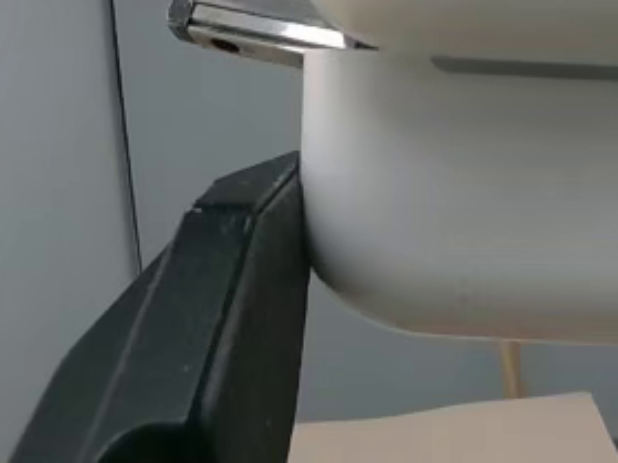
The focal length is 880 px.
[INFO] the spot at pixel (532,131) depth from viewpoint: 8 cm
[INFO] the spot at pixel (523,282) depth from viewpoint: 9 cm
[INFO] the spot at pixel (415,306) depth from viewpoint: 9 cm
[INFO] the spot at pixel (371,242) depth from viewpoint: 9 cm
[INFO] the spot at pixel (306,189) depth from viewpoint: 9 cm
[INFO] the spot at pixel (466,54) depth from viewpoint: 8 cm
[INFO] the spot at pixel (548,184) z distance from camera: 8 cm
[INFO] est. distance the spot at pixel (466,54) to the spot at pixel (532,131): 1 cm
